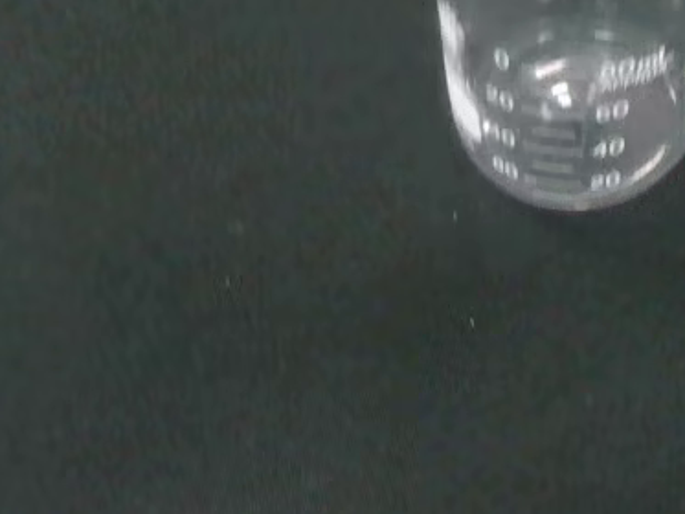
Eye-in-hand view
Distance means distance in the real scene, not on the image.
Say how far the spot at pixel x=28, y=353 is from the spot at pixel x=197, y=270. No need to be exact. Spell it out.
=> four centimetres
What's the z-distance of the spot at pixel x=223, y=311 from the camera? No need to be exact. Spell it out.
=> twenty-three centimetres
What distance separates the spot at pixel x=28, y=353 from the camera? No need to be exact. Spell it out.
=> twenty-three centimetres
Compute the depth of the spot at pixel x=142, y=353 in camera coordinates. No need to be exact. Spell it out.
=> twenty-three centimetres
